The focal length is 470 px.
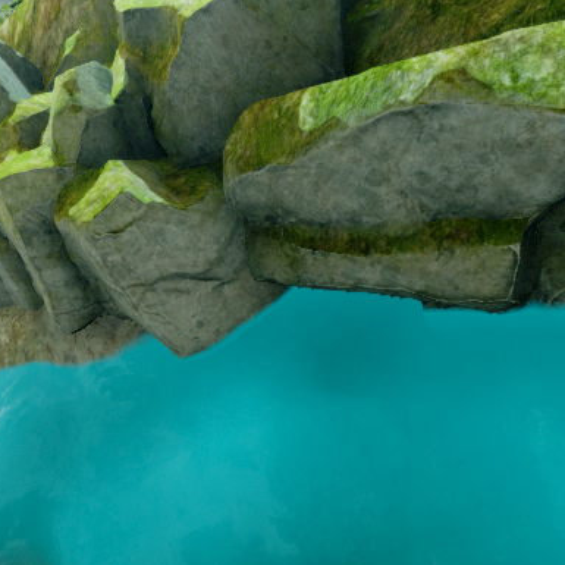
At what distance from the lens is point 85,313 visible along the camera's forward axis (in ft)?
39.0

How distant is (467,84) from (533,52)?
86 cm

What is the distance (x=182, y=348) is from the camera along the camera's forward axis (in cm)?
1105

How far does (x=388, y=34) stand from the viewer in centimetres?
1086

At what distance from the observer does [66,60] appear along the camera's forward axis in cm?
1352

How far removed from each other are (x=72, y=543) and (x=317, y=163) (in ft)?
34.5

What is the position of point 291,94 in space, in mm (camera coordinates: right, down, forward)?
(88, -3481, 9501)

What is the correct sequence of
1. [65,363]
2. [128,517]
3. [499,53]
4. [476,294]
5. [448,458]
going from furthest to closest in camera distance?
[65,363], [128,517], [448,458], [476,294], [499,53]

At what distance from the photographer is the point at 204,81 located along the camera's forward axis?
10.8m

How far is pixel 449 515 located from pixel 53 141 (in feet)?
38.8

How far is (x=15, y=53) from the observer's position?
45.7ft

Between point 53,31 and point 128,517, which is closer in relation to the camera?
point 128,517

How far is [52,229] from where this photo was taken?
11.1 meters

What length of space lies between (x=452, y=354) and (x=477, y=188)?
3.76 metres

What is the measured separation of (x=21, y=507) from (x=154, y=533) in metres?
6.12

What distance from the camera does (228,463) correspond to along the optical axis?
9.95 m

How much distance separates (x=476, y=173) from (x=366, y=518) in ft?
23.2

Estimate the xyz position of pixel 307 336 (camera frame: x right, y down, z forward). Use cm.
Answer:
(58, 145, 1207)

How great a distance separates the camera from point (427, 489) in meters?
9.56

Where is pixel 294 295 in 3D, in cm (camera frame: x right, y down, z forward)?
(24, 41, 1230)

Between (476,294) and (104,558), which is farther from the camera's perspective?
(104,558)

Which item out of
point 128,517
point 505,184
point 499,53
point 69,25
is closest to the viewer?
point 499,53
